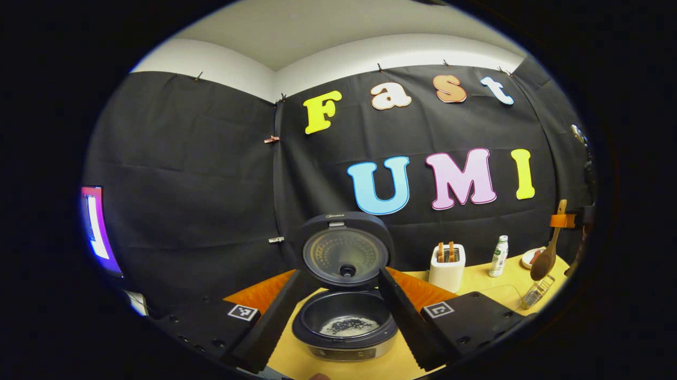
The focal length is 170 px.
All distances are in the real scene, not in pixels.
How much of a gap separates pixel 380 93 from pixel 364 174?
60.6 cm

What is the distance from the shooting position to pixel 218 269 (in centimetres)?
60.8

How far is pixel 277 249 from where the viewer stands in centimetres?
97.2

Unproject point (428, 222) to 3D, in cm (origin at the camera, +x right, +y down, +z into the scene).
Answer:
(44.7, 18.3, 75.9)

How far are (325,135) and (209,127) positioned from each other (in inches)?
28.06

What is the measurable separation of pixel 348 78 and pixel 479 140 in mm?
956

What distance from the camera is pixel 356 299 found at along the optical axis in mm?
368

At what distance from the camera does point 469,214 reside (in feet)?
2.17

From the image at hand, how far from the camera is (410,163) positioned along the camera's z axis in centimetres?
81.0

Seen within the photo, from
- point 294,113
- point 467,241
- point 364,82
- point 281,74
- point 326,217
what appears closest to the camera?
point 326,217

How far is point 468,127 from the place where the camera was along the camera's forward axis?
653mm

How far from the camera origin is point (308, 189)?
100.6 cm

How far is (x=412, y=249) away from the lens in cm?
77.8

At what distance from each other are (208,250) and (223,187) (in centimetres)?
37.9

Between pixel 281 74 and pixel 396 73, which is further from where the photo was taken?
pixel 281 74

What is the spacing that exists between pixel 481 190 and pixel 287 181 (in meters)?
1.13

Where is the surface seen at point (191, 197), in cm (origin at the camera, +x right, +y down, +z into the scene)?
(-68.8, 4.0, 58.4)

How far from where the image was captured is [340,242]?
0.38 meters

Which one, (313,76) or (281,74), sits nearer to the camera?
(313,76)

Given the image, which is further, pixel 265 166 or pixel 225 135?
pixel 265 166

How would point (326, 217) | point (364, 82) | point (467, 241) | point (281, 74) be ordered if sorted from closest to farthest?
point (326, 217) < point (467, 241) < point (364, 82) < point (281, 74)

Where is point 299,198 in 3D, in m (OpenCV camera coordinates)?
(-0.241, 0.063, 1.048)

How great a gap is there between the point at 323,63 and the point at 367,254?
1.68 m
